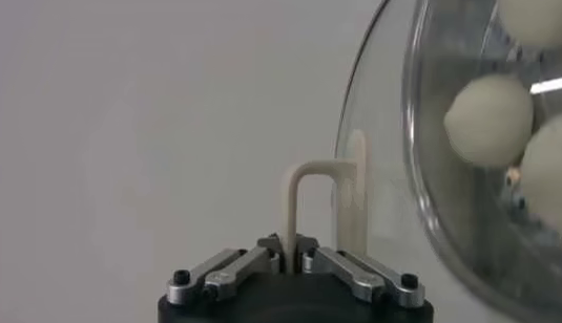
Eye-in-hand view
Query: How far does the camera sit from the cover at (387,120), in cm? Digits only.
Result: 51.5
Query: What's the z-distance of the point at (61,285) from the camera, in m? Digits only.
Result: 0.505
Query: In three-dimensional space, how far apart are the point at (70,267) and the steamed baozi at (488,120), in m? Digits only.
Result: 0.565
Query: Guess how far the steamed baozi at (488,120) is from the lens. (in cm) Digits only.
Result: 28.5
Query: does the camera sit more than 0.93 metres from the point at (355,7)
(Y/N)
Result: N
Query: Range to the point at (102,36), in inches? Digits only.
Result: 19.9
